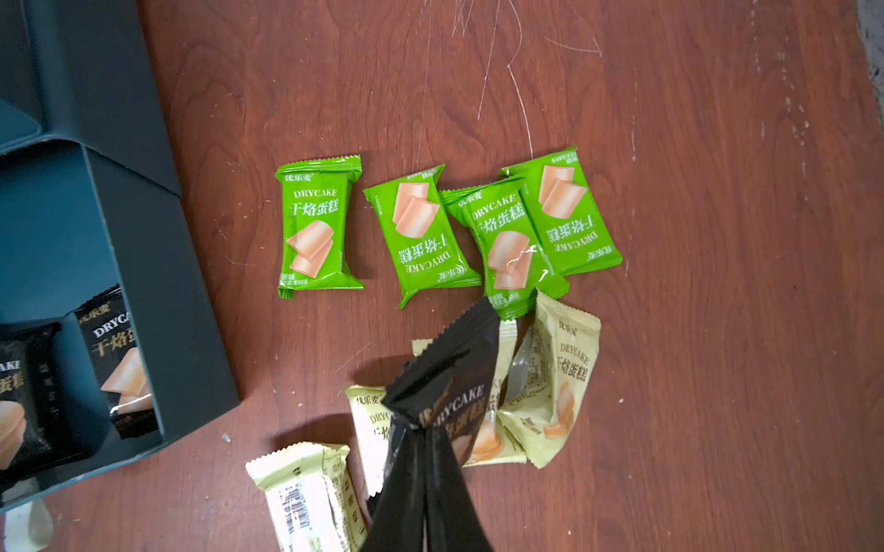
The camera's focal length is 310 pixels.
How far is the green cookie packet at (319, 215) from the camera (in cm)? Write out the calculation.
Physical size ≈ 7.3 cm
Edges: (318, 159), (321, 288)
Size in the image = √((321 - 318)² + (288 - 159)²) = 129 px
Distance = focal length · physical size / size in the image = 310 · 7.3 / 129 = 17.5 cm
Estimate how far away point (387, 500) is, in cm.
6.2
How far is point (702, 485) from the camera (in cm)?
18.0
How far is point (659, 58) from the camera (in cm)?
21.5
